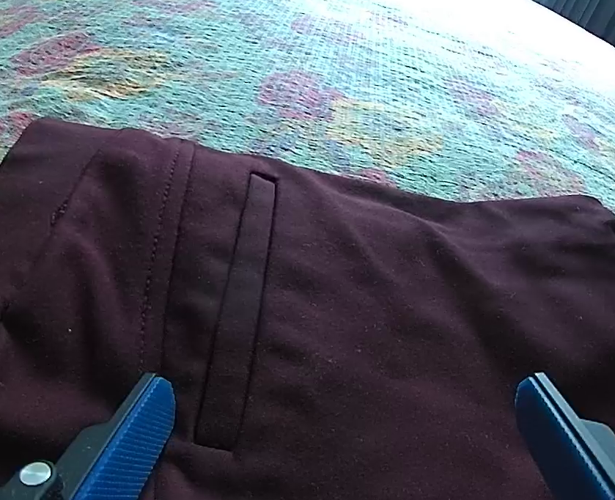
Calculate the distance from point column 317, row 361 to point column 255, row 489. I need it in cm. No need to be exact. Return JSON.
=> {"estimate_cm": 4}
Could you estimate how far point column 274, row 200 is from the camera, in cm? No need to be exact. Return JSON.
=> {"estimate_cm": 15}
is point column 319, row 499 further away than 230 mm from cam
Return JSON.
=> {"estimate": false}
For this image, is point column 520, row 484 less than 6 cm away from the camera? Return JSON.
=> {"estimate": false}
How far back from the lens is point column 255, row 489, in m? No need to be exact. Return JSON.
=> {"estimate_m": 0.10}
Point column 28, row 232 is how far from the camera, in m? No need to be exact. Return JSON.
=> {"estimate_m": 0.11}
